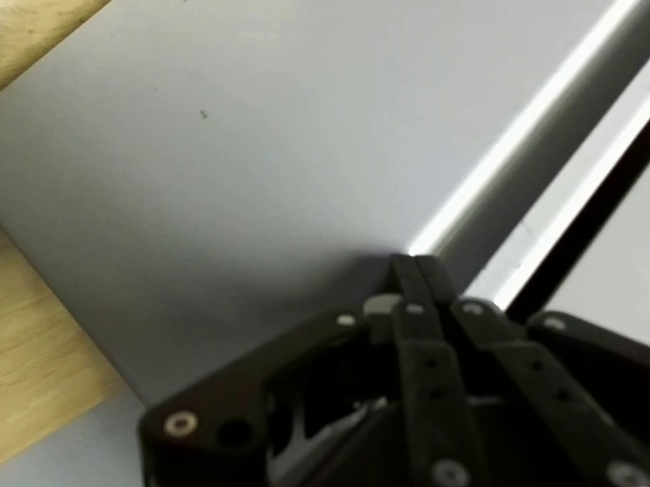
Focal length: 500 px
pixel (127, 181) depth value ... 19.4 centimetres
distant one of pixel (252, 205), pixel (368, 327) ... pixel (252, 205)
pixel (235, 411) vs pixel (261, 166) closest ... pixel (235, 411)
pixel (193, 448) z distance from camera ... 8.4 centimetres
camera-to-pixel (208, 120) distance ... 20.1 centimetres
